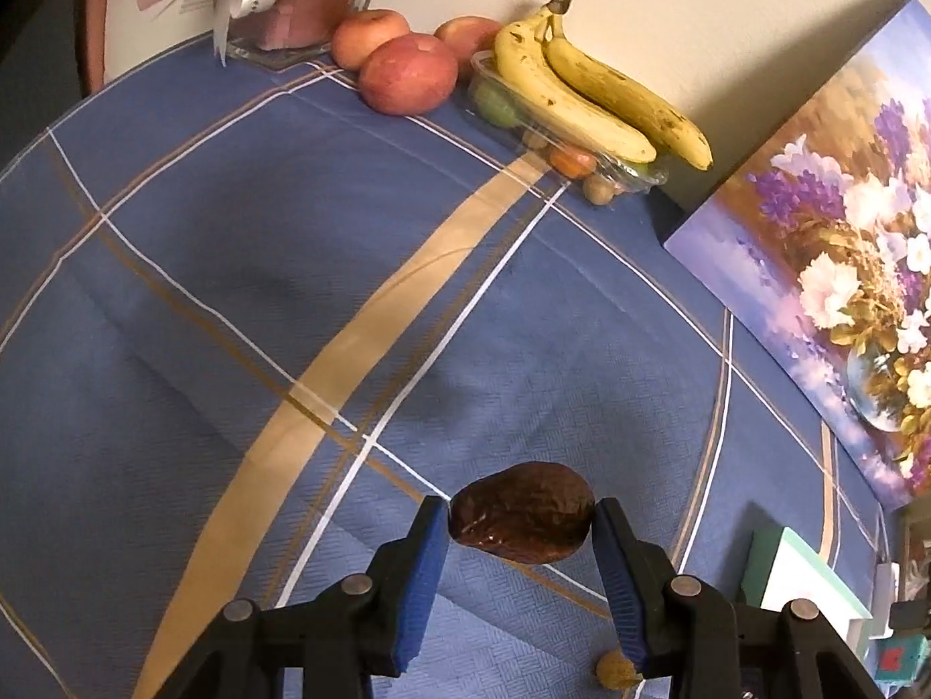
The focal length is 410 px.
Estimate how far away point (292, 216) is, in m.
0.20
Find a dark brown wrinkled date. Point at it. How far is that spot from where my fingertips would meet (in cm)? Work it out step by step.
Where the fingertips would meet: at (514, 504), depth: about 13.1 cm
Dark brown wrinkled date: at (533, 511), depth: about 10.7 cm
Ahead = object depth - fingertip depth = 10.7 - 13.1 = -2.4 cm
Right of the fingertips: about 0.5 cm
Down from the fingertips: about -0.4 cm
Straight-line distance = sqrt(ahead^2 + right^2 + down^2) = sqrt((-2.4)^2 + 0.5^2 + (-0.4)^2) = 2.5 cm
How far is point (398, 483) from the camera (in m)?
0.18
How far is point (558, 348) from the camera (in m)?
0.24
